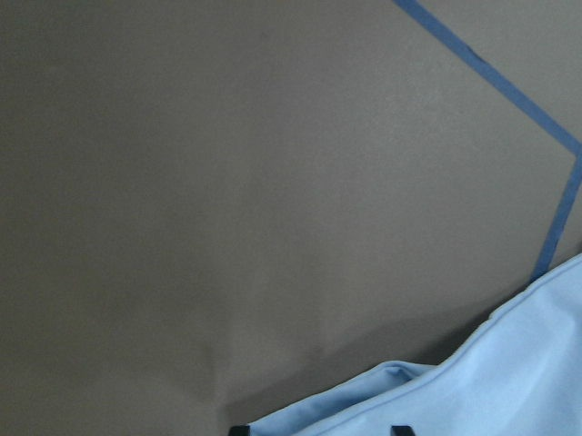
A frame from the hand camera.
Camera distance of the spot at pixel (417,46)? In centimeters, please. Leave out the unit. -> 22.4
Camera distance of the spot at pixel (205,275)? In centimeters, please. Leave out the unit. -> 18.7
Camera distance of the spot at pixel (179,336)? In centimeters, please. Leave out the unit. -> 18.3
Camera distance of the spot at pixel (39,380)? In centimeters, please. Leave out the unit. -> 16.5
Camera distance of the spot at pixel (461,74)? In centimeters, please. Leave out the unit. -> 23.3
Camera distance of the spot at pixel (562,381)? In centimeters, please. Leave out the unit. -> 24.2
